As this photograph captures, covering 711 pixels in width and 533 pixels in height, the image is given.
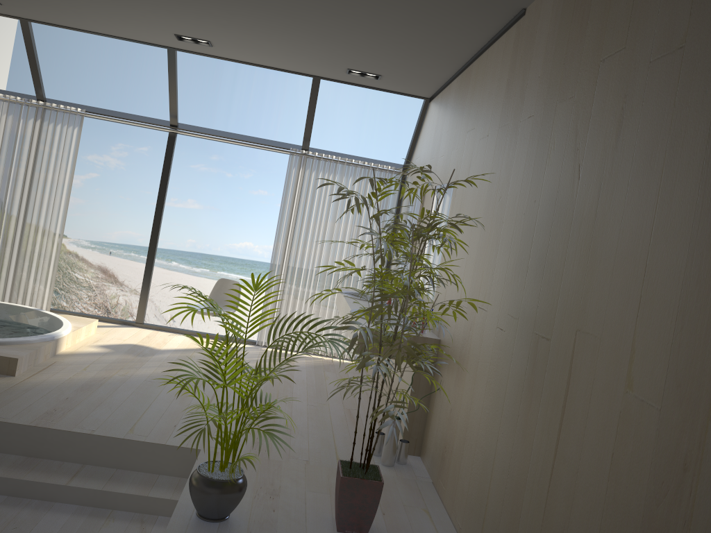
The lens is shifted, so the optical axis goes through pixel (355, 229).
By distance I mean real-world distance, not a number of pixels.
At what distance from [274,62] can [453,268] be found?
275 cm

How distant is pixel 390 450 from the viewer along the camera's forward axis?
12.2 ft

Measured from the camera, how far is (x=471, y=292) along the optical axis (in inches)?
138

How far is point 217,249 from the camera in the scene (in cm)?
1650

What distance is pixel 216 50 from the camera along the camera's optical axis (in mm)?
5520

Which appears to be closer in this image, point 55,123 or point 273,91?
point 55,123

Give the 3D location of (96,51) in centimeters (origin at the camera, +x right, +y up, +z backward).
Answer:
(-636, 439, -1511)

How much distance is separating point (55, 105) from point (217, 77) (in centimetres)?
1057

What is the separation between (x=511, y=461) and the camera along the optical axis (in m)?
2.53

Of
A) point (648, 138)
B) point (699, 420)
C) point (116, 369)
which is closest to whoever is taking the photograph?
point (699, 420)

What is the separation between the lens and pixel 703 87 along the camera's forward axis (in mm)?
1687

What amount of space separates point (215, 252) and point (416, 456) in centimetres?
1321

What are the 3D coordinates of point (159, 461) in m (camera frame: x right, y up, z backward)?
(-1.10, -1.30, -3.46)

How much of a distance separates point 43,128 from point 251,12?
3066mm

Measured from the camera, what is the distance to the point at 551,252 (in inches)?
98.4

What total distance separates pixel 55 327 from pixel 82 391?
1.59 meters

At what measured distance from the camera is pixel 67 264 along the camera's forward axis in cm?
1521

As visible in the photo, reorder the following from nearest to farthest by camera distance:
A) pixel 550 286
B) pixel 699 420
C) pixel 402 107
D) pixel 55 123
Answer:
pixel 699 420
pixel 550 286
pixel 55 123
pixel 402 107

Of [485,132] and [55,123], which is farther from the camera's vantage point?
[55,123]

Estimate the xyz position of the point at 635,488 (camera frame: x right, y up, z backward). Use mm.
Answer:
(764, -705, -1676)

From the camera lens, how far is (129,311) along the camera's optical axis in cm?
1598

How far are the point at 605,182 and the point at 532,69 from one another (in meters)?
1.17

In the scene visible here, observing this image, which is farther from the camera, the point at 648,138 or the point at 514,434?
the point at 514,434
